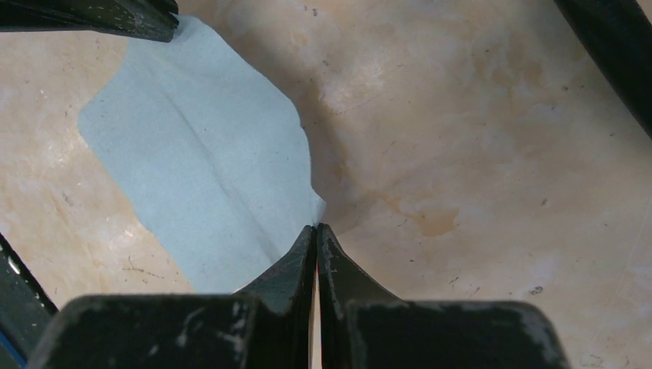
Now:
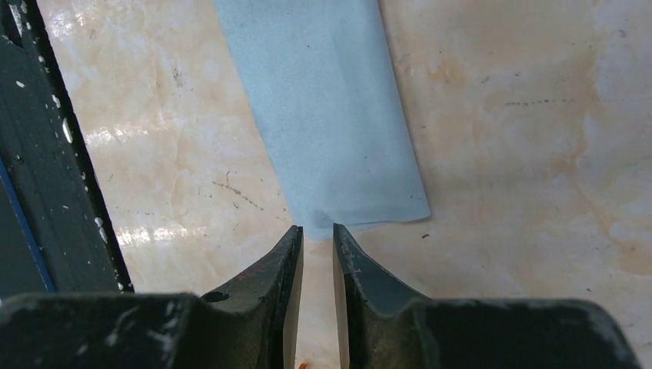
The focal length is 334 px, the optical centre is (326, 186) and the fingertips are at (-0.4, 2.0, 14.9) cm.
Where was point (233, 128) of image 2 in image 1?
[118, 223]
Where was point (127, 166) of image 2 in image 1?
[62, 276]
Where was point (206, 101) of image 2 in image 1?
[92, 210]
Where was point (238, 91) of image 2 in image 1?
[112, 196]
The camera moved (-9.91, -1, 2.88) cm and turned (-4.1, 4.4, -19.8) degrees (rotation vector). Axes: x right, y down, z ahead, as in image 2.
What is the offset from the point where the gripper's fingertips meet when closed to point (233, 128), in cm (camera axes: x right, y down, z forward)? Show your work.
In image 1: (118, 223)
Lens distortion: small
Corrected for the turn = (118, 223) rotated by (4.1, -4.4, 19.8) degrees = (84, 120)
Disparity in x = 84 - 233 = -149 px
Pixels from centre = 84 - 326 = -242 px
Depth = (focal length × move right - pixels from centre × move ahead) / disparity = (334 × (-9.91) - (-242) × 2.88) / (-149) = (-3309.94 - (-696.96)) / (-149) = -2612.98 / (-149) = 17.5 cm
Right of the camera = (x - centre x) × depth / focal length = (233 - 326) × 17.5 / 334 = -4.9 cm
Down from the camera = (y - centre y) × depth / focal length = (128 - 186) × 17.5 / 334 = -3.0 cm
From the fingertips = (right, down, depth) - fingertips = (-4.9, -3.0, 17.5) - (-0.4, 2.0, 14.9) = (-4.5, -5.0, 2.6) cm
Would the fingertips close on that exact spot? no
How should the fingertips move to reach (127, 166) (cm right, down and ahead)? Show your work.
In image 1: (62, 276)
Lens distortion: small
Corrected for the turn = (62, 276) rotated by (4.1, -4.4, 19.8) degrees = (8, 152)
Disparity in x = 8 - 127 = -119 px
Pixels from centre = 8 - 326 = -318 px
Depth = (focal length × move right - pixels from centre × move ahead) / disparity = (334 × (-9.91) - (-318) × 2.88) / (-119) = (-3309.94 - (-915.84)) / (-119) = -2394.1 / (-119) = 20.1 cm
Right of the camera = (x - centre x) × depth / focal length = (127 - 326) × 20.1 / 334 = -12.0 cm
Down from the camera = (y - centre y) × depth / focal length = (166 - 186) × 20.1 / 334 = -1.2 cm
From the fingertips = (right, down, depth) - fingertips = (-12.0, -1.2, 20.1) - (-0.4, 2.0, 14.9) = (-11.6, -3.2, 5.2) cm
Would the fingertips close on that exact spot? no
